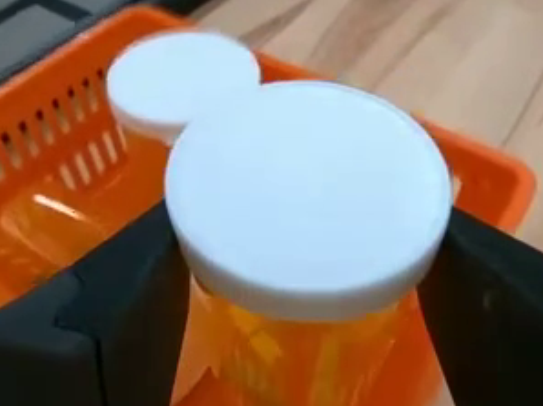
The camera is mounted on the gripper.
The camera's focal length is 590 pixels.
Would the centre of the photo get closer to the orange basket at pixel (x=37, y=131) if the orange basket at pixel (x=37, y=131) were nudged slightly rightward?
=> yes
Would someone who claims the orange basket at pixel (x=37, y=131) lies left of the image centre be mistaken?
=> no
